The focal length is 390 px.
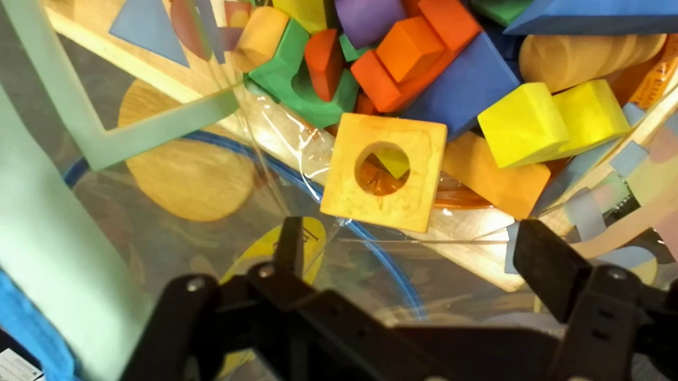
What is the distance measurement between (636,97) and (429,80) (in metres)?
0.128

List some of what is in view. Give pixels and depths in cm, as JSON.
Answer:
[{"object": "blue block", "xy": [465, 84], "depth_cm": 24.1}]

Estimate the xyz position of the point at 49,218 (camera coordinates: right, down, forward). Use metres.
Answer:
(-0.114, 0.011, 0.153)

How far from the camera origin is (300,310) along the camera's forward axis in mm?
89

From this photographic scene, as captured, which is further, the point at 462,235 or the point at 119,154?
the point at 462,235

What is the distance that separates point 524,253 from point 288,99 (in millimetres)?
200

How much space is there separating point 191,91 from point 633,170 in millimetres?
249

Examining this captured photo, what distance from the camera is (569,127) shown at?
0.235 meters

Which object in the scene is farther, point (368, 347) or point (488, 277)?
point (488, 277)

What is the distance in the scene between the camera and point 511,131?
0.222m

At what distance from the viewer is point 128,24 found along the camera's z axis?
0.180 metres

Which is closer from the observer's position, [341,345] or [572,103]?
[341,345]

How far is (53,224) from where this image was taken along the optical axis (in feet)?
0.505

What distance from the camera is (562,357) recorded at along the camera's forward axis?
0.074 meters

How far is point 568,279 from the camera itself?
12.5 cm

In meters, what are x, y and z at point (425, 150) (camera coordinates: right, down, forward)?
(0.057, -0.027, 0.259)

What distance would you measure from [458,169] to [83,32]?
15.20 inches

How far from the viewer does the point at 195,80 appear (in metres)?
0.208
